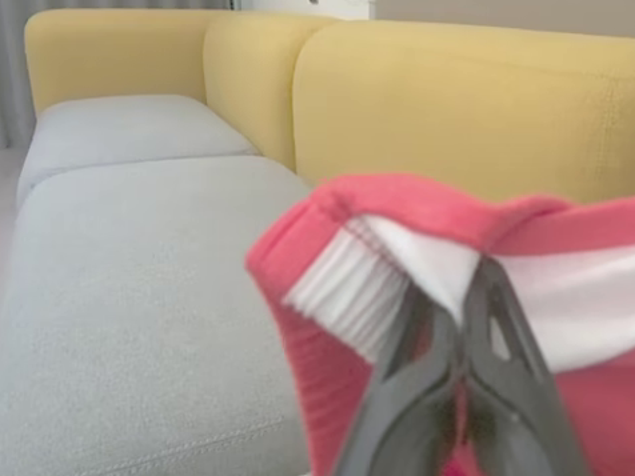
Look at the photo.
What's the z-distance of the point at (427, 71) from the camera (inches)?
40 in.
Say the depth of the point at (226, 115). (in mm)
2457 mm.
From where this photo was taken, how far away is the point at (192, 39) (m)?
2.80 m.
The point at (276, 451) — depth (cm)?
64 cm.
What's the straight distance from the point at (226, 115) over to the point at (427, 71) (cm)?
154 cm.
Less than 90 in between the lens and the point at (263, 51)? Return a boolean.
True
